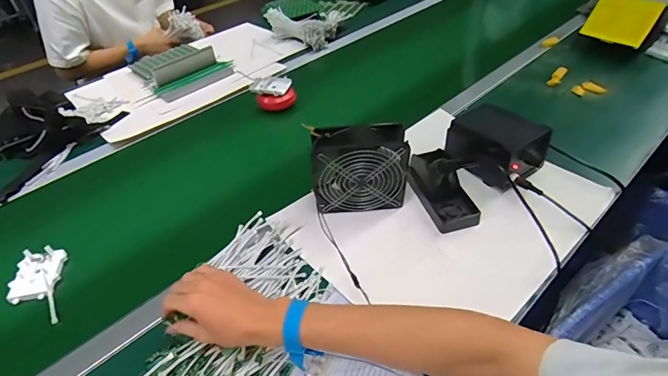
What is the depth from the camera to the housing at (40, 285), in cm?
62.0
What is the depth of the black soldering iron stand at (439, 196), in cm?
69.7
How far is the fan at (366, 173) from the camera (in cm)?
67.3
